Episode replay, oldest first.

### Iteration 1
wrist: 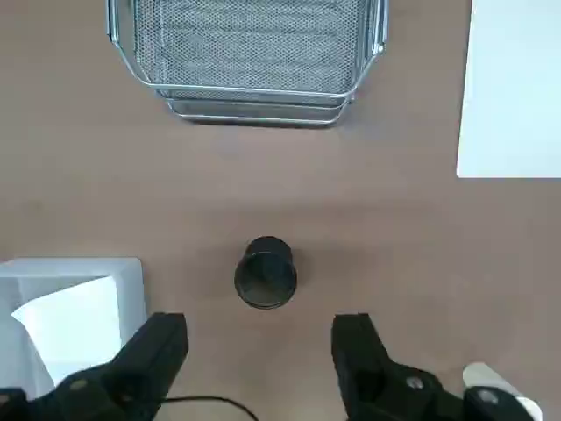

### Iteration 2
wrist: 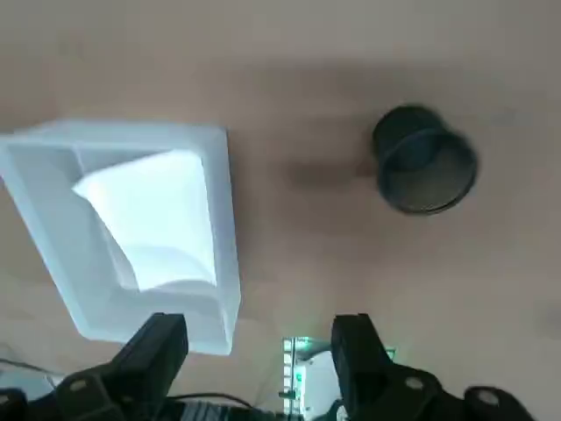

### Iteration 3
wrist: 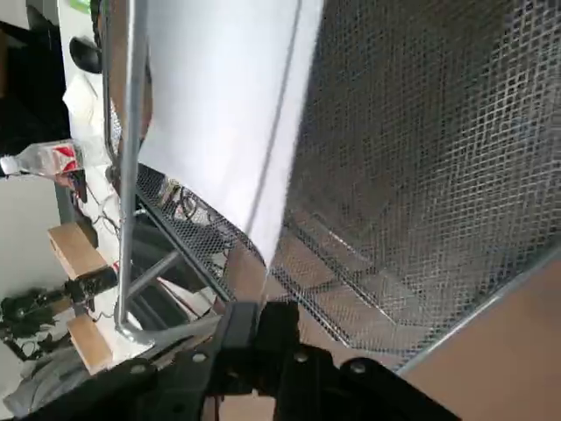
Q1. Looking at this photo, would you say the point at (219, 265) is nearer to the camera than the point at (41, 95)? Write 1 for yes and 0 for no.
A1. 1

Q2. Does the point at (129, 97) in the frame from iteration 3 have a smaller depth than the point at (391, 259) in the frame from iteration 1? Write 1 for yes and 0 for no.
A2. 1

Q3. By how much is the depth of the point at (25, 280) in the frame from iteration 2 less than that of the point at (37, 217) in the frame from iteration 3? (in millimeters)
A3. 3819

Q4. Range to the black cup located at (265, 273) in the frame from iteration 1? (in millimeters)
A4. 572

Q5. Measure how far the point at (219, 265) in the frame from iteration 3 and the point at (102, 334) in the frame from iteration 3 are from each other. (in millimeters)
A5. 1636

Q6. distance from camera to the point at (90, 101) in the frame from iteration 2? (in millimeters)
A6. 425

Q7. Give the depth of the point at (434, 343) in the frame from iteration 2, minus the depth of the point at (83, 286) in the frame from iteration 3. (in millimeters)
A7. -516

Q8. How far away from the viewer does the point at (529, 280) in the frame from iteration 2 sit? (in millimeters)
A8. 481

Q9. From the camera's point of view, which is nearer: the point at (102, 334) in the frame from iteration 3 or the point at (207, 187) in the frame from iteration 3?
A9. point at (207, 187) in the frame from iteration 3

